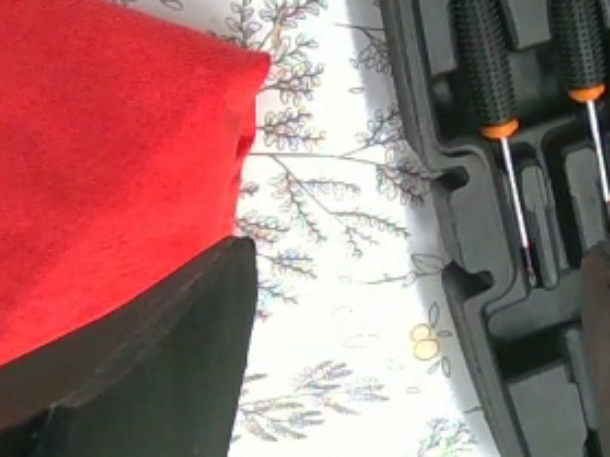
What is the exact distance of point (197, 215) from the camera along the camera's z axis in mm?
228

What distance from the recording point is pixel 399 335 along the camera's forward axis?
0.920ft

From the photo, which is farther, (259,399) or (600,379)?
(259,399)

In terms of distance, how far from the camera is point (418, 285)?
27.7 centimetres

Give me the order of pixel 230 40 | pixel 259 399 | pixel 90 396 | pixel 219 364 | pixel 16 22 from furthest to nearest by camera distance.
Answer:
pixel 259 399 → pixel 230 40 → pixel 16 22 → pixel 219 364 → pixel 90 396

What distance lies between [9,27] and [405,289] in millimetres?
139

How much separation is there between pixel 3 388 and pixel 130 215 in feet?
0.433

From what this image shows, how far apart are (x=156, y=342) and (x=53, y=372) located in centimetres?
1.3

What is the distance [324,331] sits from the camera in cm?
27.5

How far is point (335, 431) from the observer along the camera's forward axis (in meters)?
0.286

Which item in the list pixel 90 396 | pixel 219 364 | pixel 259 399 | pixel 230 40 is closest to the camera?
pixel 90 396

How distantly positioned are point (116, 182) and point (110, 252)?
0.057 ft

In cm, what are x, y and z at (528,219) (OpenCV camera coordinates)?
(6.7, -0.2, 25.1)

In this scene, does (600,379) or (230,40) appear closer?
(600,379)

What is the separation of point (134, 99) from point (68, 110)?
0.61 inches

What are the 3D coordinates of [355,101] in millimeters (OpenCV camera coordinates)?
(15, -38, 255)

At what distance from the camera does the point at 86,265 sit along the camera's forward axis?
0.219m

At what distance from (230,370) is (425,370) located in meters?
0.158

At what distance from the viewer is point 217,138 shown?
225mm

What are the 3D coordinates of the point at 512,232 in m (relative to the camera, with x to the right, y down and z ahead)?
(0.062, 0.001, 0.250)

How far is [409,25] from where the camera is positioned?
0.730 ft

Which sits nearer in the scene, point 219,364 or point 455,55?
point 219,364

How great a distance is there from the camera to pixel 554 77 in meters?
0.246
